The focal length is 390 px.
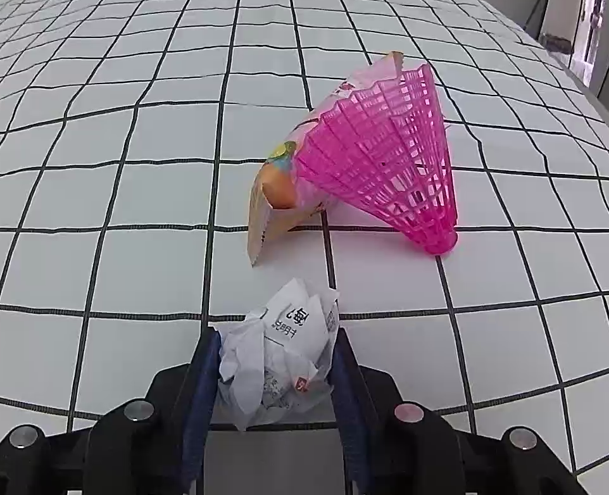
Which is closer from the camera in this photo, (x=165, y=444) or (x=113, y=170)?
(x=165, y=444)

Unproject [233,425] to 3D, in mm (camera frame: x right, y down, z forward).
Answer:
(-22, 58, 115)

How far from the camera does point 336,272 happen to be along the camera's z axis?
149mm

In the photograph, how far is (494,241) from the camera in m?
0.165

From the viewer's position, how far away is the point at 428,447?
6.8 centimetres

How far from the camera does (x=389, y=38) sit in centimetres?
26.6

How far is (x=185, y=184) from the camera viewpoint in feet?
0.543

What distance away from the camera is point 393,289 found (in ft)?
0.484

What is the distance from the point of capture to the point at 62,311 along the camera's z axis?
0.127 metres

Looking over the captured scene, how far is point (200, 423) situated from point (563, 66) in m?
0.425

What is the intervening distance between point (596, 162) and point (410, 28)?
18.5 centimetres

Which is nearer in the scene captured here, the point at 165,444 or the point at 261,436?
the point at 165,444

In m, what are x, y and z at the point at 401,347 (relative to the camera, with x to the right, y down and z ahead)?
(0.035, 0.036, 0.135)

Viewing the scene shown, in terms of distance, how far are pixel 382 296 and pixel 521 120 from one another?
0.175m

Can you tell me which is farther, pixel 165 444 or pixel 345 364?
pixel 345 364

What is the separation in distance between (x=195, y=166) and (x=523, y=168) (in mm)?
180

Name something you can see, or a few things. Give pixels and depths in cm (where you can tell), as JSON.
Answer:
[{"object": "pink snack wrapper", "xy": [283, 185], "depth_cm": 12.0}, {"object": "big pink plastic shuttlecock", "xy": [391, 153]}, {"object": "crumpled white paper wad", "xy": [283, 356], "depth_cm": 10.7}, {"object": "checked tablecloth", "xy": [21, 197], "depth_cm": 15.4}]

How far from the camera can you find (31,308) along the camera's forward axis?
0.126 metres
